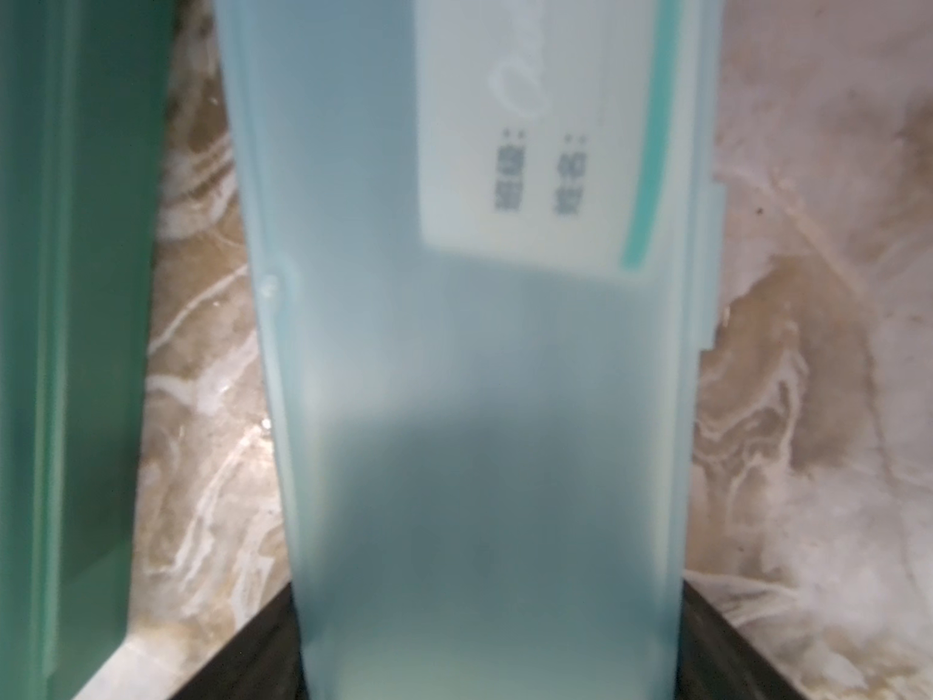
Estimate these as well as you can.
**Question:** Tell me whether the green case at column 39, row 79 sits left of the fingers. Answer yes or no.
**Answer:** yes

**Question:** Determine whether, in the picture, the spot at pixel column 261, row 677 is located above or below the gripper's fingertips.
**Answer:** below

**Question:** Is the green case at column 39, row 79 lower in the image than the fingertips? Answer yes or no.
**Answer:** no

